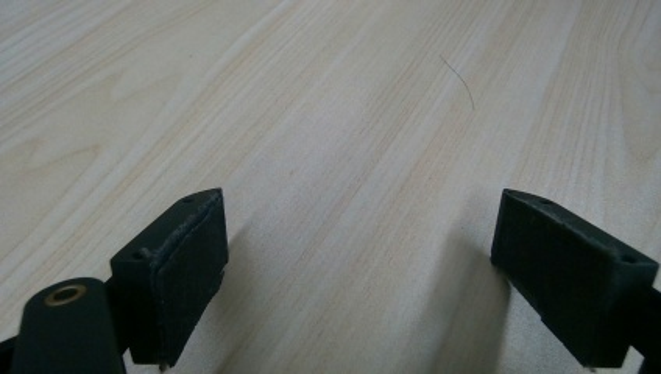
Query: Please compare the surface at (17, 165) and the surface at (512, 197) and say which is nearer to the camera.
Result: surface at (512, 197)
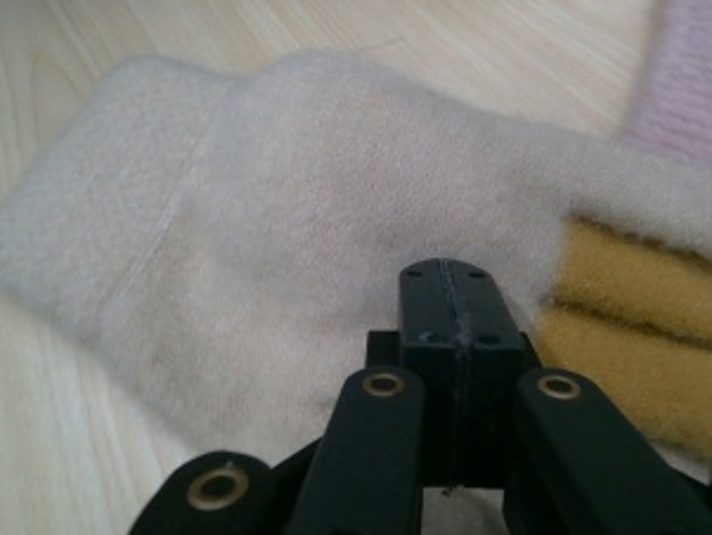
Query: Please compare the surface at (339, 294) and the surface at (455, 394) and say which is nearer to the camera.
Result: surface at (455, 394)
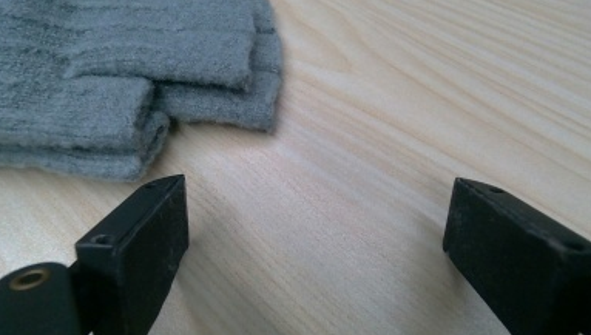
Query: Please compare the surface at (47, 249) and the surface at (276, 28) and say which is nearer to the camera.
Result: surface at (47, 249)
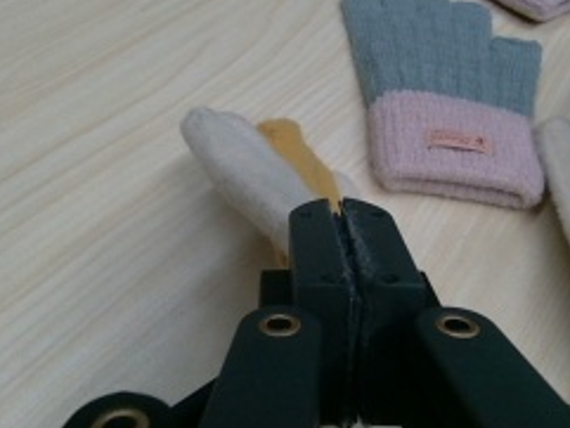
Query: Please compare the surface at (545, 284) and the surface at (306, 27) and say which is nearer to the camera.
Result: surface at (545, 284)
